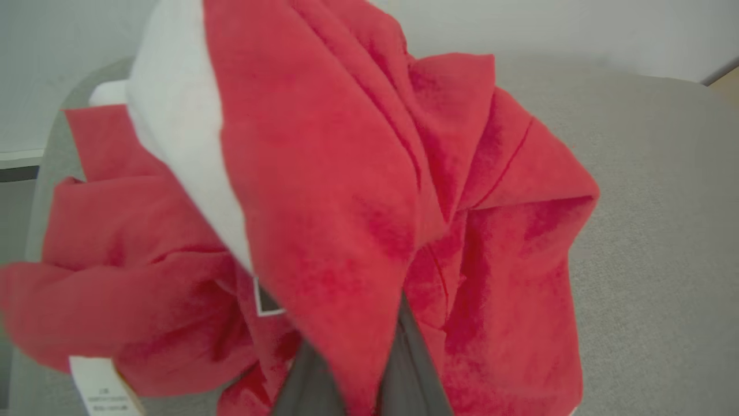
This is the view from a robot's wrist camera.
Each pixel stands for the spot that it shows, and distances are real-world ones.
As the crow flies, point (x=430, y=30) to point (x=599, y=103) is 22.6 cm.
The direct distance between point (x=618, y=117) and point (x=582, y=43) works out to 21.8 cm.
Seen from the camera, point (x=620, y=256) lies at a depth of 20.5 cm.
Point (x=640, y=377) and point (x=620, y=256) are 8.5 cm apart.
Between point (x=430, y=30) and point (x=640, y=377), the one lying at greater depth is point (x=430, y=30).
